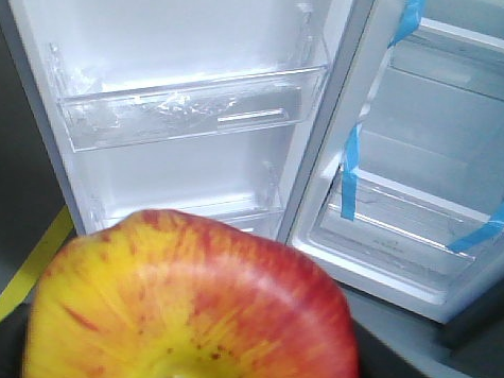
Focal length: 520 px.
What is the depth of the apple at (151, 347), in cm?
9.3
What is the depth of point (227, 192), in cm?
83.4
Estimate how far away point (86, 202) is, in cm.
74.8
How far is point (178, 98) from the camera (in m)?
0.549
